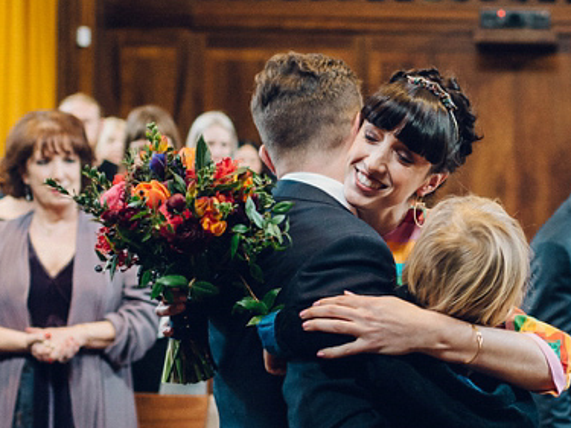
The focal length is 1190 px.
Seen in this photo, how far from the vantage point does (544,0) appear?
29.2ft

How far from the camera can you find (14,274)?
10.5ft

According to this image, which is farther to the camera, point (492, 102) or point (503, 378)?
point (492, 102)

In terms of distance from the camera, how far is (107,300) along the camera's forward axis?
3200 mm

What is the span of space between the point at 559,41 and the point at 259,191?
7.40 meters

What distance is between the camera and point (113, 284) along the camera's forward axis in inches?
127

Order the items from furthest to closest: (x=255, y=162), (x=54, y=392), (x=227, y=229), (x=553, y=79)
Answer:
1. (x=553, y=79)
2. (x=255, y=162)
3. (x=54, y=392)
4. (x=227, y=229)

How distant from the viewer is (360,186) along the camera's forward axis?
1949 mm

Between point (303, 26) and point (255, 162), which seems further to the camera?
point (303, 26)

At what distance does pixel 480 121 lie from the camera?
8.89 m

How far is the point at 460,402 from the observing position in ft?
5.18

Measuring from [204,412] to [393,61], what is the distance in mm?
5707

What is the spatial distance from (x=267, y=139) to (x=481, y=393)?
1.67 feet

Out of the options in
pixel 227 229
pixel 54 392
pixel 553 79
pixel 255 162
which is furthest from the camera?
pixel 553 79

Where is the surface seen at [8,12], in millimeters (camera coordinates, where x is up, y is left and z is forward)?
(1321, 1800, 8099)

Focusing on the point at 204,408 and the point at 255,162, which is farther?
the point at 255,162

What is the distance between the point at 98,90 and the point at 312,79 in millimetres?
7682

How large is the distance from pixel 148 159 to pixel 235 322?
0.91 ft

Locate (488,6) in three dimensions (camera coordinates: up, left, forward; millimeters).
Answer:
(1529, -1489, 8673)

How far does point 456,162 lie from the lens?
209cm

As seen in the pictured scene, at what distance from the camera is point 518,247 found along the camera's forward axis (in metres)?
1.68

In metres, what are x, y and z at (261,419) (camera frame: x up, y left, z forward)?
(-0.29, 0.03, 1.72)

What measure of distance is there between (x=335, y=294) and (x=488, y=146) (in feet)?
24.4
